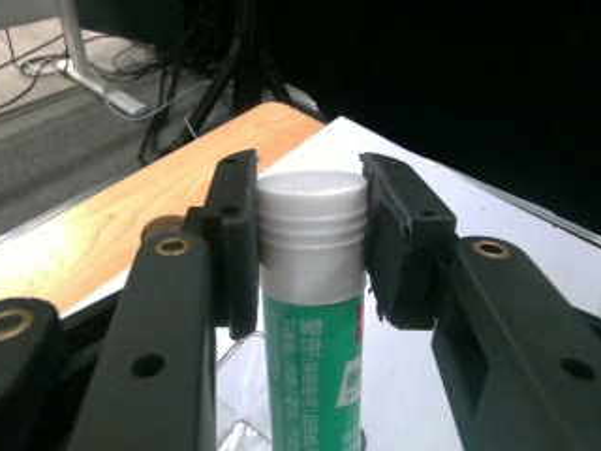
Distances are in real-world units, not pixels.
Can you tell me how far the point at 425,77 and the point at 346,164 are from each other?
0.746m

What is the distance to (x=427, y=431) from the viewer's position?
0.821 feet

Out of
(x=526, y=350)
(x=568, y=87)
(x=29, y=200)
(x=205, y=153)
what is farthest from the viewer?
(x=29, y=200)

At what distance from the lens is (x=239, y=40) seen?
1247mm

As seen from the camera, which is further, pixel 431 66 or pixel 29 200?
pixel 29 200

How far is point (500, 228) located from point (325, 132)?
201mm

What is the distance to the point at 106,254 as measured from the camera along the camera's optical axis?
0.321m

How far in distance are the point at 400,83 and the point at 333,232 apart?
1.081 metres

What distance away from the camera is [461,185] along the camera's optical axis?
0.427 metres

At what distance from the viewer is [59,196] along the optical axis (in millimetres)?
1181

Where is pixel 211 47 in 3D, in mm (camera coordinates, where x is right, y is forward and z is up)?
(-349, 1571, 693)

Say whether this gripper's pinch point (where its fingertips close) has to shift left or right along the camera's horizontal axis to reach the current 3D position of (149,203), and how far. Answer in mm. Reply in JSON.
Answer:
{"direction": "left", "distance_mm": 138}

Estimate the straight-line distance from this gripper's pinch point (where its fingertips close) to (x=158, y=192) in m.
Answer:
0.303

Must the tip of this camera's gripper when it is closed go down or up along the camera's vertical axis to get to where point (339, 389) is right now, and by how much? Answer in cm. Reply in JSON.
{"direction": "down", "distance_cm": 4.9}

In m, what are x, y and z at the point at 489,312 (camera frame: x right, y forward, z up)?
(0.030, 0.065, -0.014)

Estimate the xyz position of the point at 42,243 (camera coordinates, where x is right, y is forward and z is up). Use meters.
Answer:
(-0.208, 0.318, -0.014)

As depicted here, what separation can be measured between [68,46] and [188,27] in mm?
454

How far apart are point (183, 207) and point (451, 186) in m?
0.268

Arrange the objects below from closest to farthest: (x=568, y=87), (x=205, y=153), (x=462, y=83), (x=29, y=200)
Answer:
(x=205, y=153) → (x=568, y=87) → (x=462, y=83) → (x=29, y=200)

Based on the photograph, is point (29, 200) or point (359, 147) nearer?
point (359, 147)

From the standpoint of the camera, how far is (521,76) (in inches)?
36.30

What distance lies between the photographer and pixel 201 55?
64.17 inches

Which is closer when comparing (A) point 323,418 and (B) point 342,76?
(A) point 323,418

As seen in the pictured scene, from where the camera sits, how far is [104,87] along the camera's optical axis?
5.044 feet

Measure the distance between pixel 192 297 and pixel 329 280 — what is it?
46 millimetres

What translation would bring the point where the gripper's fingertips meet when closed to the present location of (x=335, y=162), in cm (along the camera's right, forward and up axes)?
(3.5, 31.1, 6.0)

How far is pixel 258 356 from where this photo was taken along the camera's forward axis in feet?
0.867
